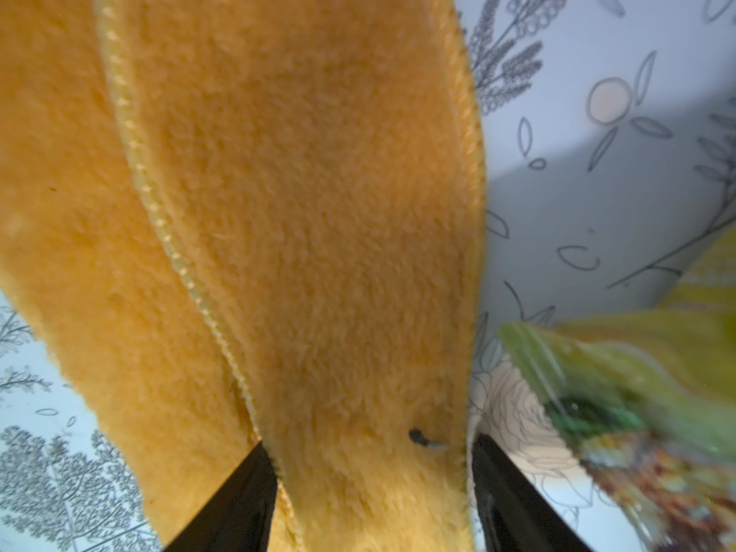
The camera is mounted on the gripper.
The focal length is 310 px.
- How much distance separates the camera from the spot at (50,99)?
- Roughly 74 mm from the viewpoint.
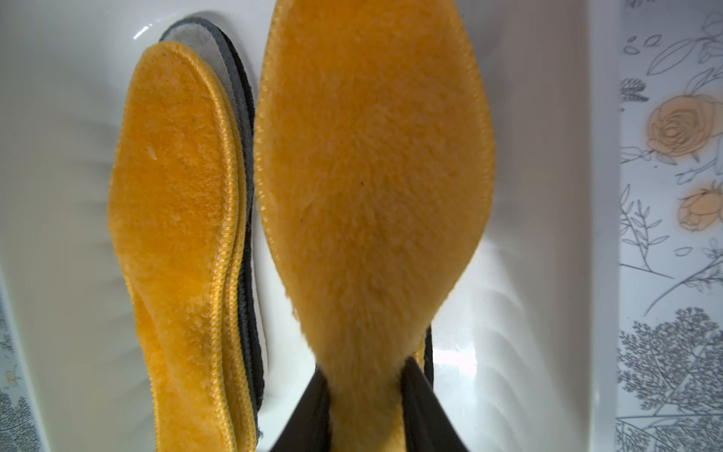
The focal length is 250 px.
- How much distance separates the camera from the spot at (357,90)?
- Roughly 78 mm from the viewpoint.
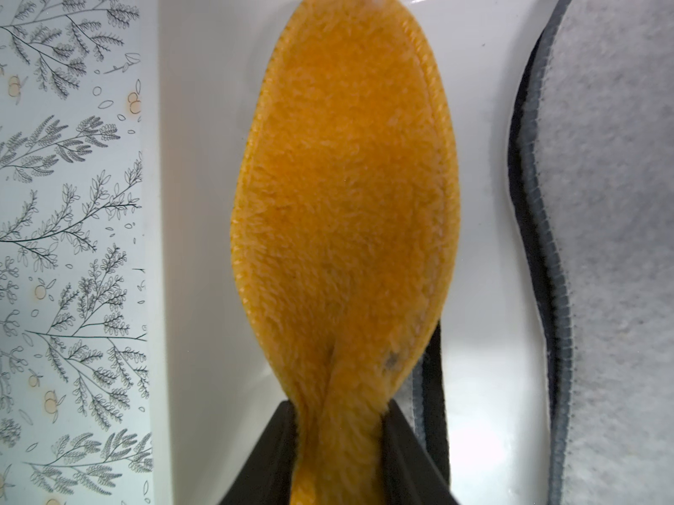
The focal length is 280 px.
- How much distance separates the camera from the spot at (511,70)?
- Roughly 132 mm from the viewpoint.
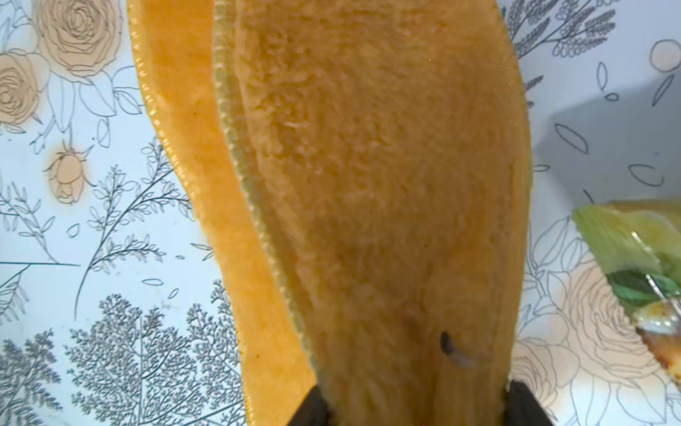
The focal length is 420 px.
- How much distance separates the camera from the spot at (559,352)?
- Roughly 133 mm from the viewpoint.
